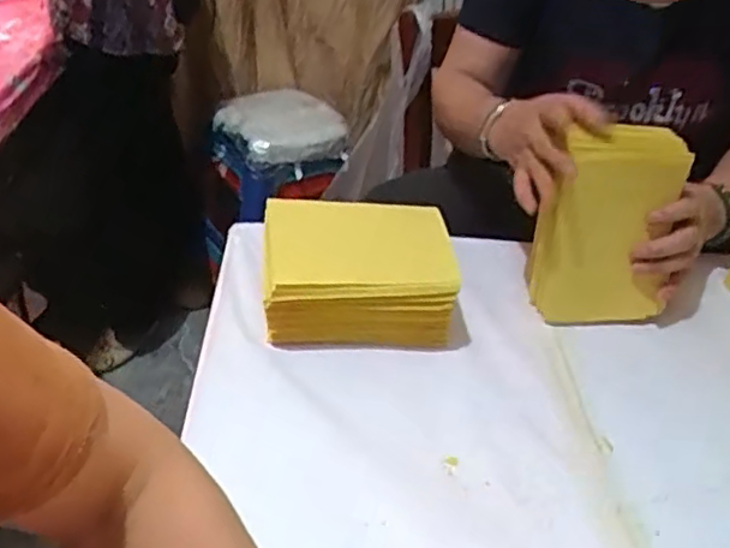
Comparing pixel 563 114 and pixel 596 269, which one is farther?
pixel 596 269

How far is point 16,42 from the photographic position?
1496mm

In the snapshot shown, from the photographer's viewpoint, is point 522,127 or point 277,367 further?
point 522,127

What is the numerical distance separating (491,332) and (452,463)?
0.17 m

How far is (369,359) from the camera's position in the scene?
651 mm

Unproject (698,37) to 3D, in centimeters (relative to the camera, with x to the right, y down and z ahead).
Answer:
(36.1, -25.5, 80.7)

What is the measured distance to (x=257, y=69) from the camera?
1.98 m

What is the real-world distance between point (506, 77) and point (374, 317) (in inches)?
20.38

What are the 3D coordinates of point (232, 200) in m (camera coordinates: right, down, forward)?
(-0.334, -0.186, 1.863)

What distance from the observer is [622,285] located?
799 mm

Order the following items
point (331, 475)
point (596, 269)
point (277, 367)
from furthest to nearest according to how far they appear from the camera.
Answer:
point (596, 269) → point (277, 367) → point (331, 475)

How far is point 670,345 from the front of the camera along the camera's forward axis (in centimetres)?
69.4

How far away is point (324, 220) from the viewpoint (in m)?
0.67

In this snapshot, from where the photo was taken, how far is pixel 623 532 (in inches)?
20.83

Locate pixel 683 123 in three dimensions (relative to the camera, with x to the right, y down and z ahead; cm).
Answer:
(39.5, -18.7, 92.3)

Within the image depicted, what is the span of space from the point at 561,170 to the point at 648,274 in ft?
0.49

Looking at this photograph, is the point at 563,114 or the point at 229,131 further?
the point at 229,131

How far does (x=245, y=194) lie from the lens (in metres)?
1.82

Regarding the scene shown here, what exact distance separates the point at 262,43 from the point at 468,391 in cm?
148.8

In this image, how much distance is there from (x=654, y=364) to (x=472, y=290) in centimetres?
18.8

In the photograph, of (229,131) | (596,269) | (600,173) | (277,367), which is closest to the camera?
(277,367)

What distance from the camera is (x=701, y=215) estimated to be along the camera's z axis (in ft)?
2.26

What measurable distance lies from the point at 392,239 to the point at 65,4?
0.98 metres
